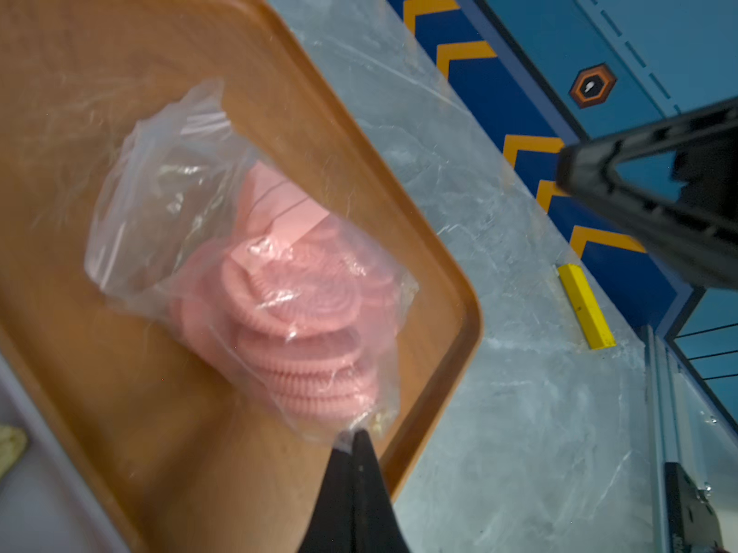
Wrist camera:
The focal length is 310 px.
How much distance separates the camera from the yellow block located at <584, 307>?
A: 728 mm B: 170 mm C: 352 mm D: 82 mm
C: 352 mm
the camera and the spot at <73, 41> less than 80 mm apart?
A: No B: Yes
A: No
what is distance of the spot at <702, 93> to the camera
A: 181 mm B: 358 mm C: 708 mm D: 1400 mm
B: 358 mm
